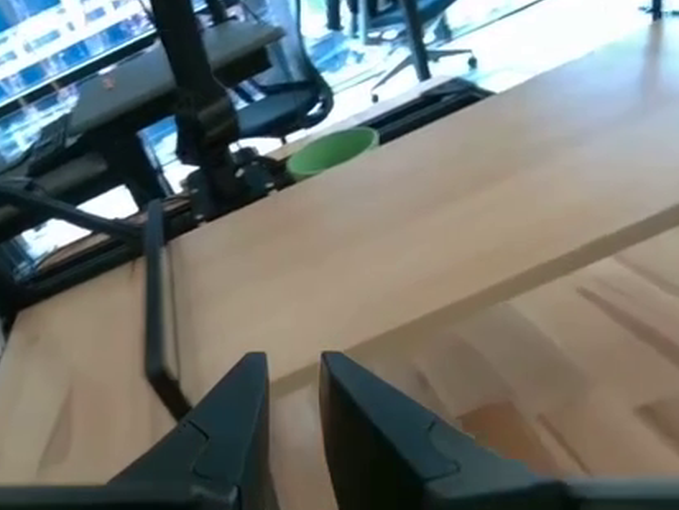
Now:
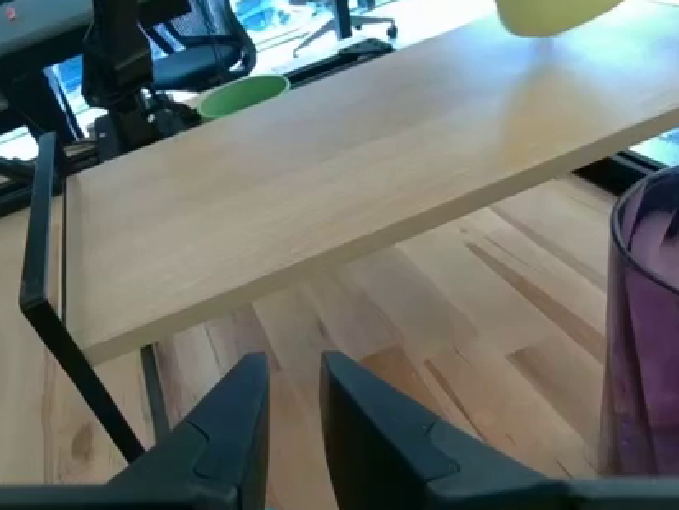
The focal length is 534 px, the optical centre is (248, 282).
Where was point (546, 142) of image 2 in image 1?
[666, 188]
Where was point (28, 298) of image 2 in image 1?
[152, 366]
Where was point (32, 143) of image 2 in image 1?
[128, 200]
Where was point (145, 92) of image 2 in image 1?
[232, 147]
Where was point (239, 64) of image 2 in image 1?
[317, 108]
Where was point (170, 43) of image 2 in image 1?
[250, 94]
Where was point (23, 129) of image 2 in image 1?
[121, 187]
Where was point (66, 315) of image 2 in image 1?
[181, 377]
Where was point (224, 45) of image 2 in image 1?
[302, 90]
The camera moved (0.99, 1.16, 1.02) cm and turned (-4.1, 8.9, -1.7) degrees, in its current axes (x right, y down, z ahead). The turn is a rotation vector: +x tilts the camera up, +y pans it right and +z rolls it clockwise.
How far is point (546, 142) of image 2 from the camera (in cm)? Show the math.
In image 1: (666, 188)
Lens distortion: small
Corrected for the turn = (666, 188) rotated by (4.1, -8.9, 1.7) degrees = (553, 170)
Shift in y = 170 - 142 = 28 px
Pixels from centre = 170 - 282 = -112 px
Depth = (focal length * move down - pixels from centre * move ahead) / shift = (534 * 1.16 - (-112) * 1.02) / 28 = (619.44 - (-114.24)) / 28 = 733.68 / 28 = 26.2 cm
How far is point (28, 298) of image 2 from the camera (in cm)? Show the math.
In image 1: (152, 366)
Lens distortion: small
Corrected for the turn = (152, 366) rotated by (4.1, -8.9, 1.7) degrees = (62, 326)
Shift in x = 62 - 28 = 34 px
Pixels from centre = 62 - 248 = -186 px
Depth = (focal length * move right - pixels from centre * move ahead) / shift = (534 * 0.99 - (-186) * 1.02) / 34 = (528.66 - (-189.72)) / 34 = 718.38 / 34 = 21.1 cm
